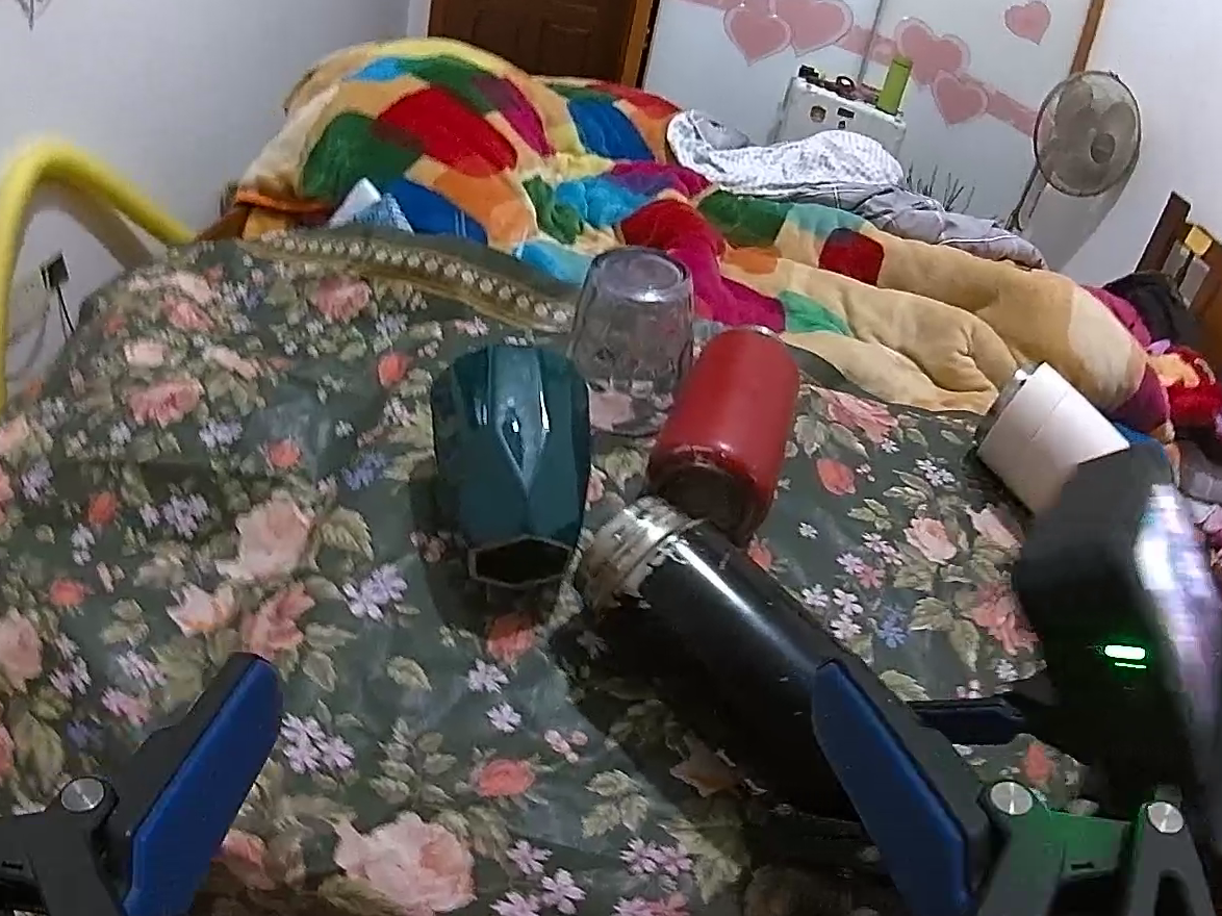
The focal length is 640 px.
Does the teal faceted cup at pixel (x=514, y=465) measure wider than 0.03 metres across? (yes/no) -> Yes.
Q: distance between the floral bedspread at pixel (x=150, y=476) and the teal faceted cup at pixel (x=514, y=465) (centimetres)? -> 23.4 centimetres.
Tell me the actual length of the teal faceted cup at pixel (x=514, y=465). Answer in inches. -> 4.1 inches.
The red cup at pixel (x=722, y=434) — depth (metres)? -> 0.271 metres.
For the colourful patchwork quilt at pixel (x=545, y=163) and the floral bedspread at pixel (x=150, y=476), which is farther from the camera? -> The colourful patchwork quilt.
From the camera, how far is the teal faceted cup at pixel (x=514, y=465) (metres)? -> 0.247 metres.
